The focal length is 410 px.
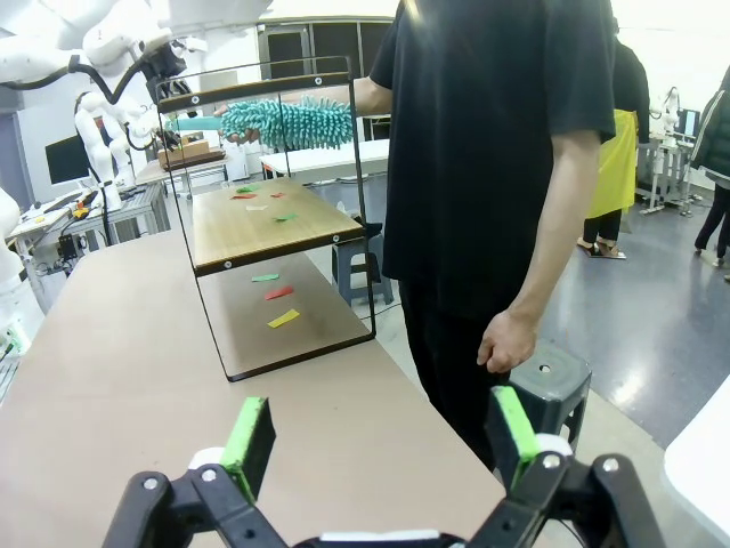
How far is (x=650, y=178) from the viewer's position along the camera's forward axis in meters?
4.19

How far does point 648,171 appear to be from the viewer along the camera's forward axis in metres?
4.17

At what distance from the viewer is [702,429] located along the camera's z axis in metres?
0.33

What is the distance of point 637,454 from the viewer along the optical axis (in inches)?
48.66

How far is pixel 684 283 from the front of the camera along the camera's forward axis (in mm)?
2381

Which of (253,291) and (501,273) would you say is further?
(253,291)

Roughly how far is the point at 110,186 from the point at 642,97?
3507mm

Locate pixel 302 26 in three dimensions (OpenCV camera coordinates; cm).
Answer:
(-112.7, -470.0, 638.1)

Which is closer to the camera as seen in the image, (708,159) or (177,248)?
(177,248)

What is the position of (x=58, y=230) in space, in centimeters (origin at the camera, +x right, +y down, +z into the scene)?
(-188.4, -34.3, 201.7)

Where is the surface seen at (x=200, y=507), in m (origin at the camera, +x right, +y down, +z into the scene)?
(-0.043, 0.057, 0.090)

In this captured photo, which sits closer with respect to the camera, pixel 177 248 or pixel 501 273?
pixel 501 273

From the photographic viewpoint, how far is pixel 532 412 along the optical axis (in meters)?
1.05

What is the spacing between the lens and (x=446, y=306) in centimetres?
66.2

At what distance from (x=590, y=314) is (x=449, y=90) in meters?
2.13

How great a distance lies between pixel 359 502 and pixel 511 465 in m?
0.27

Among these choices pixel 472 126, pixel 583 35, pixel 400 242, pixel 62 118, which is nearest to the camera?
pixel 583 35

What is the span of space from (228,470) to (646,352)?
2.32 metres

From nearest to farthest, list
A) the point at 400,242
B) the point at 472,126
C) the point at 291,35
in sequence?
the point at 472,126, the point at 400,242, the point at 291,35

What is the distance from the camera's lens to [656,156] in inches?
157.81

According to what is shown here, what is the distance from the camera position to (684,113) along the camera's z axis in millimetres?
3497

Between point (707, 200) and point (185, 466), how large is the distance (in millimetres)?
6265

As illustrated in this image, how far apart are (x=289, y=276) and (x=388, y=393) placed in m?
0.38
